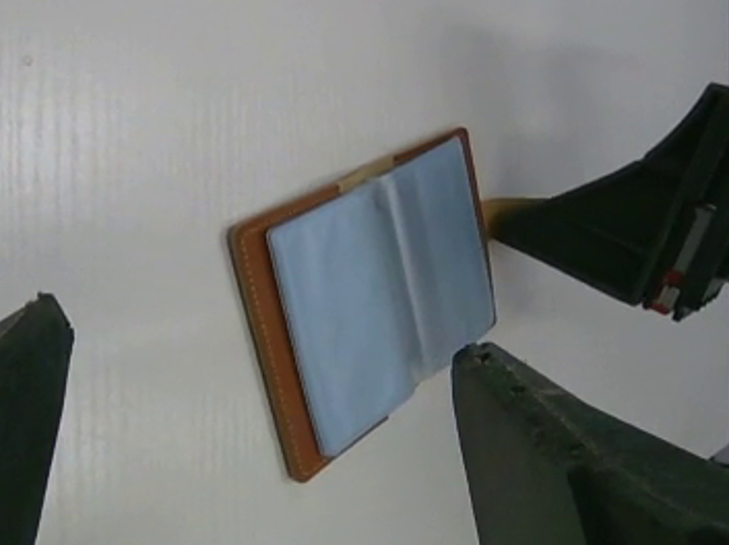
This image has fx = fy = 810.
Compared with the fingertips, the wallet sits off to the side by three centimetres right.
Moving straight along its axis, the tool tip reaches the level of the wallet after twelve centimetres.
